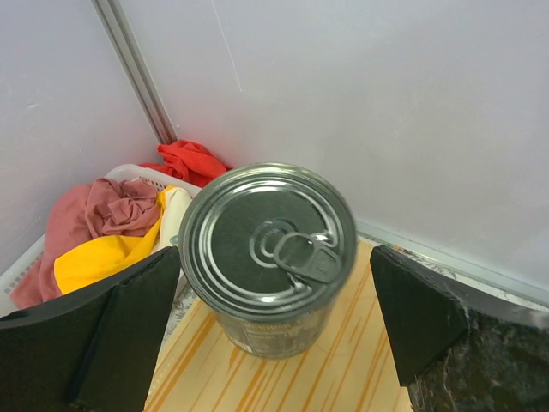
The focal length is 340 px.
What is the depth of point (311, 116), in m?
0.530
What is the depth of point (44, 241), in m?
0.564
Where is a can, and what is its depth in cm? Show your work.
Position in the image: (268, 233)
Edges: (184, 216), (339, 290)
Size in pixels = sqrt((339 - 184)^2 + (290 - 216)^2) = 172 px
Physical size: about 8.5 cm
Distance from the camera = focal length * physical size / size in pixels = 340 * 8.5 / 172 = 16.8 cm
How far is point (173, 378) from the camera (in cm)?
22.7
